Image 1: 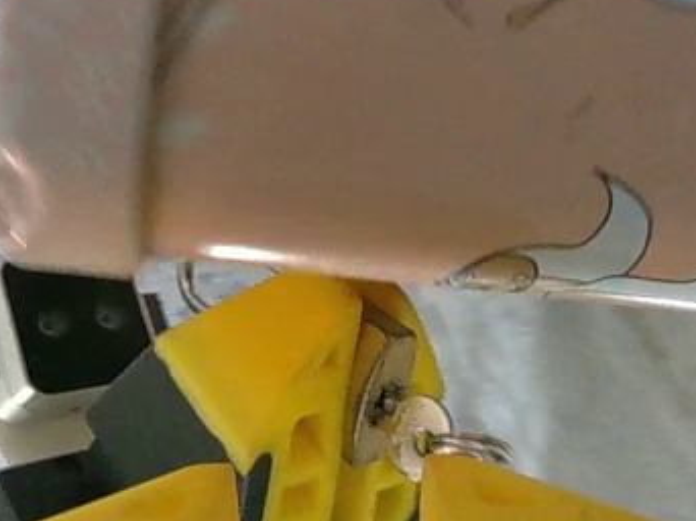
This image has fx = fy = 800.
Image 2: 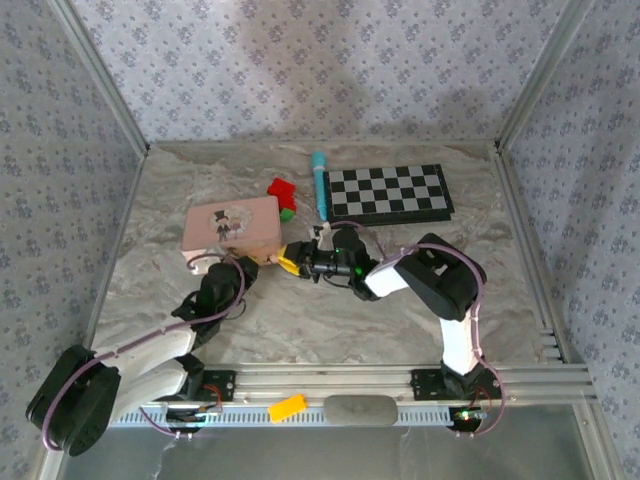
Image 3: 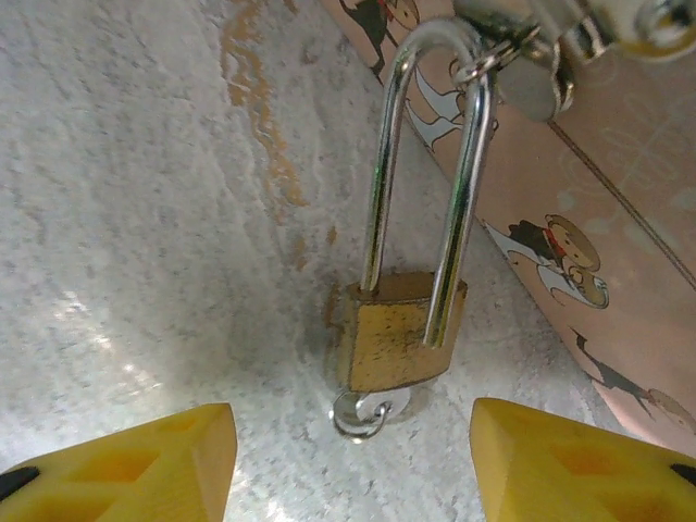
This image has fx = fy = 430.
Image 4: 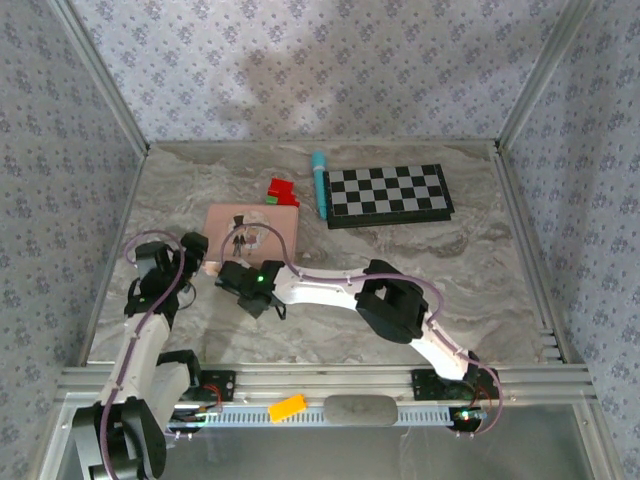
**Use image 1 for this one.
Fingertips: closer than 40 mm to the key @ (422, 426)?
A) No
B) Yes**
A) No

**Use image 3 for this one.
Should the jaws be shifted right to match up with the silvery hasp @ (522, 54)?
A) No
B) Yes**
B) Yes

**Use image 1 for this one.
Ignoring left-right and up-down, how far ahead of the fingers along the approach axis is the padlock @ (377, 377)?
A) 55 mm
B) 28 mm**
A) 55 mm

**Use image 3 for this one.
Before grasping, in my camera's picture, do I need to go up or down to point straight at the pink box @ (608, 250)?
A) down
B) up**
B) up

